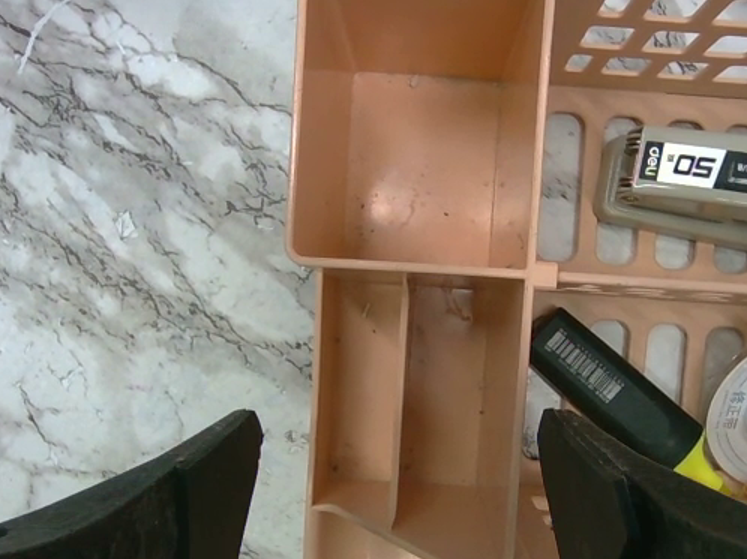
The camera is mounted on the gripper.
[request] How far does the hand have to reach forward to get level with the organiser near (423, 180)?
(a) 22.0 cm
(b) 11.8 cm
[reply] b
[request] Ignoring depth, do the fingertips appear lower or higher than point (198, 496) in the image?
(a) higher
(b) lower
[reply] a
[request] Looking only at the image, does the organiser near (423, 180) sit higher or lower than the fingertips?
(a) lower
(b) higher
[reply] b
